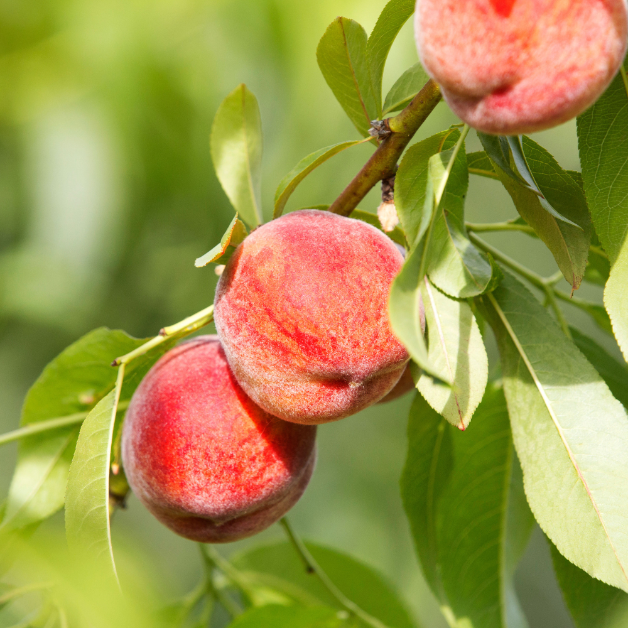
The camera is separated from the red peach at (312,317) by 32 cm.
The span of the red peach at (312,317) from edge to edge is 7 cm.
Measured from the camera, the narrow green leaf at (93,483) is 33 cm away.
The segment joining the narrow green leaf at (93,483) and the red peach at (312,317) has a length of 9 cm.
